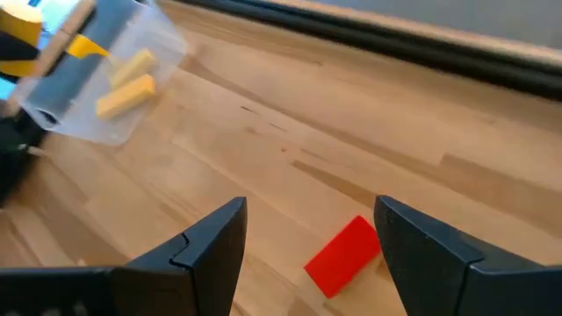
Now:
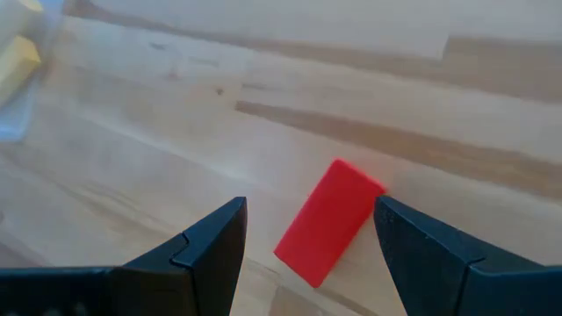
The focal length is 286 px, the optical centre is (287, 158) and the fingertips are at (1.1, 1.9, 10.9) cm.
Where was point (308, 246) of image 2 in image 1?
[329, 267]
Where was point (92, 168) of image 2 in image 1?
[171, 178]
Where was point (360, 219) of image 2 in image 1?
[368, 257]
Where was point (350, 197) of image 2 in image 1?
[364, 241]
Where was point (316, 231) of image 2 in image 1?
[337, 258]
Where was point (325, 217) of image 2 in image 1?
[345, 251]
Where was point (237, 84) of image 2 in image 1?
[297, 148]
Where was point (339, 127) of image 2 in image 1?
[363, 194]
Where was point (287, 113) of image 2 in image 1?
[327, 176]
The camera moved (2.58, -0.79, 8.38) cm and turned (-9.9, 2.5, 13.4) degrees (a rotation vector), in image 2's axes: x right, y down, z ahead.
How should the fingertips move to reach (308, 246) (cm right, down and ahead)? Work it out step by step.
Same point in image 1: (329, 267)
Lens distortion: small
With the camera's turn undone = (329, 267) rotated by (9.9, -2.5, -13.4) degrees = (332, 203)
Disparity in y = 203 - 246 = -43 px
Pixels from centre = 203 - 158 = 45 px
Depth = (focal length * move down - pixels from centre * move ahead) / disparity = (286 * (-0.79) - 45 * 8.38) / (-43) = (-225.94 - 377.1) / (-43) = -603.04 / (-43) = 14.0 cm
Right of the camera = (x - centre x) * depth / focal length = (308 - 287) * 14.0 / 286 = 1.0 cm
Down from the camera = (y - centre y) * depth / focal length = (246 - 158) * 14.0 / 286 = 4.3 cm
Offset = (right, down, depth) - fingertips = (1.0, 4.3, 14.0) - (1.1, 1.9, 10.9) = (-0.1, 2.4, 3.1) cm
Would closing now pinch that exact spot? no
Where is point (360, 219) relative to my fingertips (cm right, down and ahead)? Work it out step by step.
Same point in image 1: (368, 257)
Lens distortion: small
With the camera's turn undone = (368, 257) rotated by (9.9, -2.5, -13.4) degrees = (366, 185)
Disparity in y = 185 - 219 = -34 px
Pixels from centre = 185 - 158 = 27 px
Depth = (focal length * move down - pixels from centre * move ahead) / disparity = (286 * (-0.79) - 27 * 8.38) / (-34) = (-225.94 - 226.26) / (-34) = -452.2 / (-34) = 13.3 cm
Right of the camera = (x - centre x) * depth / focal length = (360 - 287) * 13.3 / 286 = 3.4 cm
Down from the camera = (y - centre y) * depth / focal length = (219 - 158) * 13.3 / 286 = 2.8 cm
Offset = (right, down, depth) - fingertips = (3.4, 2.8, 13.3) - (1.1, 1.9, 10.9) = (2.3, 0.9, 2.4) cm
Would closing now pinch that exact spot? no
